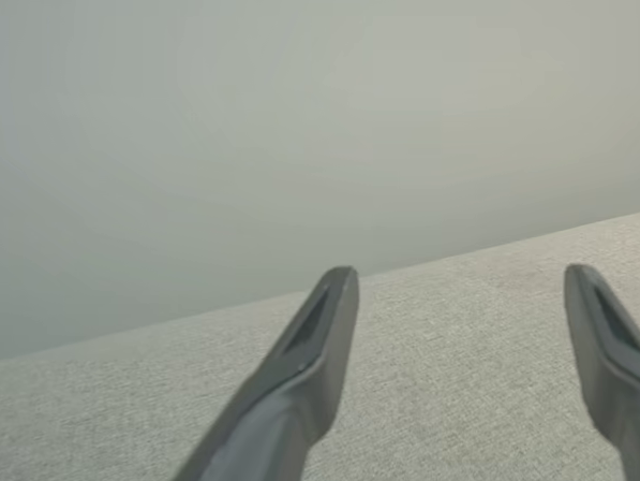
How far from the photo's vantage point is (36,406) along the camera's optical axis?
279 millimetres

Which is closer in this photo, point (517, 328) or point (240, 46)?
point (517, 328)

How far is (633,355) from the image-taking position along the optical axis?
0.072 metres

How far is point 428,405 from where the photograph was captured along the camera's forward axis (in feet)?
0.808

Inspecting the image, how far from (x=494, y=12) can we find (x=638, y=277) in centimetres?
27.3

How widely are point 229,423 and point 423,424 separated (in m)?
0.182

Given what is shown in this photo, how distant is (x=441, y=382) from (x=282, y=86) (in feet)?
0.900

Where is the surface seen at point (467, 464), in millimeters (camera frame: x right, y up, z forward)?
(62, -95, 213)

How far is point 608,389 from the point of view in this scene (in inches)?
2.80

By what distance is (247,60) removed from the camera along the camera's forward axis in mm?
415

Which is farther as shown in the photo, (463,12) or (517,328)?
(463,12)

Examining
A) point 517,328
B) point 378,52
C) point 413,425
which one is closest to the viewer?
point 413,425

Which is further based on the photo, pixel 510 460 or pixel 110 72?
pixel 110 72

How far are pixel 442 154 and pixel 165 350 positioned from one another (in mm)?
320

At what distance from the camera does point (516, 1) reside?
1.505ft

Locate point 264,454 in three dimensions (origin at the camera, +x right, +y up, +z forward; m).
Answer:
(-0.007, -0.028, 0.071)

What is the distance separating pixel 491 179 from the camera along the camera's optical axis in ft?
1.793

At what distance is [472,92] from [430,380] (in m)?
0.325

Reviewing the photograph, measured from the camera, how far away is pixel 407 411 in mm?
244

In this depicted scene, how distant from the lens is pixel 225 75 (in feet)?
1.361

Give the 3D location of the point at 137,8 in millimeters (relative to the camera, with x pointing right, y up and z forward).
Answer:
(-119, 156, 384)

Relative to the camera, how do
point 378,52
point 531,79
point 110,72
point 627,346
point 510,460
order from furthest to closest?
point 531,79
point 378,52
point 110,72
point 510,460
point 627,346

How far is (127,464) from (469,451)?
143 millimetres
